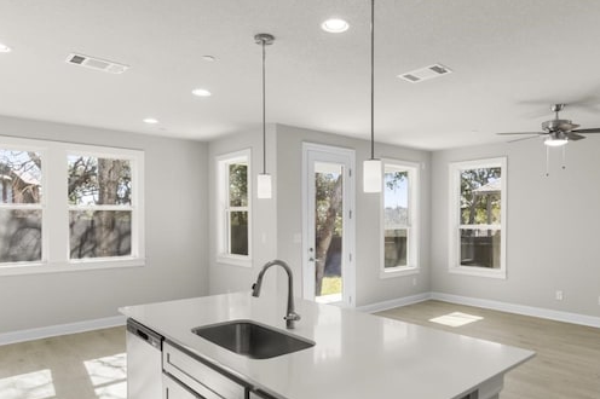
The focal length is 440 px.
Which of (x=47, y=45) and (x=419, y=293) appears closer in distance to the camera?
(x=47, y=45)

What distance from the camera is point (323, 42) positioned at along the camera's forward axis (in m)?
2.83

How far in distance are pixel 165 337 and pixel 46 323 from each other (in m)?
3.77

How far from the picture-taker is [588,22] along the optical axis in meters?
2.45

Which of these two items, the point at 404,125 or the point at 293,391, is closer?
the point at 293,391

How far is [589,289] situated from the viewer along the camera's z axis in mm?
5420

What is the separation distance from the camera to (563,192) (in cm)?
571

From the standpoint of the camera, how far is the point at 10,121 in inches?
199

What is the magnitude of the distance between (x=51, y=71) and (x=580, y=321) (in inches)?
254

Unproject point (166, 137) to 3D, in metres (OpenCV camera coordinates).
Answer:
(-1.83, -0.85, 6.16)

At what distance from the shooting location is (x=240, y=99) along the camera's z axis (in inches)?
167

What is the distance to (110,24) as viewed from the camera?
2623 millimetres

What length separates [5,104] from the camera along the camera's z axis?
14.9 ft

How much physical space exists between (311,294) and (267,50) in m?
3.39

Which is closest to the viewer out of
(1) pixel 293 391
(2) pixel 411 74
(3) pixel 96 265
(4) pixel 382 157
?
(1) pixel 293 391

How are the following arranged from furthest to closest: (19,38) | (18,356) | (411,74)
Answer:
1. (18,356)
2. (411,74)
3. (19,38)

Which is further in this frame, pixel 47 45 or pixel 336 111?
pixel 336 111

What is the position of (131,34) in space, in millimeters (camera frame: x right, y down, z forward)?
(-1017, -999, 2756)

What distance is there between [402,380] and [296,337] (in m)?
0.68

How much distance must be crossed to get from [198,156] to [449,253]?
423 cm

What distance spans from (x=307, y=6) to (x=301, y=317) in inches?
66.8

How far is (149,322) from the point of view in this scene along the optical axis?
96.0 inches

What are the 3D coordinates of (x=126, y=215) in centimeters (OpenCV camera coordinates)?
(-229, 22, 595)
